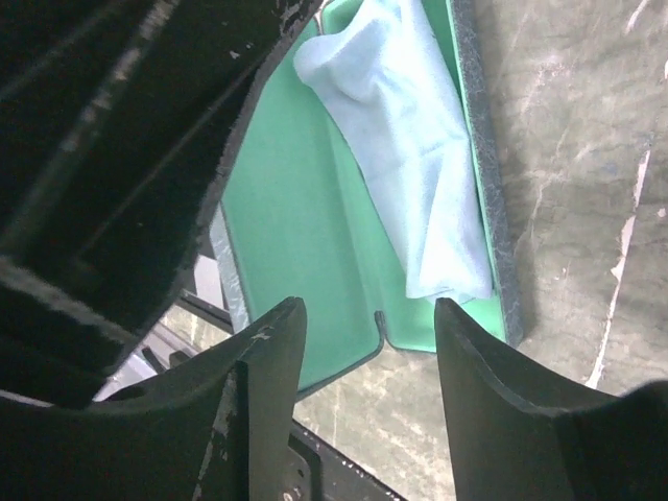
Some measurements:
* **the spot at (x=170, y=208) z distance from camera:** 71 mm
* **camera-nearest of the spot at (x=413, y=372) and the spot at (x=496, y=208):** the spot at (x=496, y=208)
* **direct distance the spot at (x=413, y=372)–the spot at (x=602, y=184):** 133 mm
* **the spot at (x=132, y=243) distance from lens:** 67 mm
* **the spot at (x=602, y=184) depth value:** 148 mm
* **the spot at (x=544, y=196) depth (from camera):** 164 mm
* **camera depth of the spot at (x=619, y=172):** 143 mm
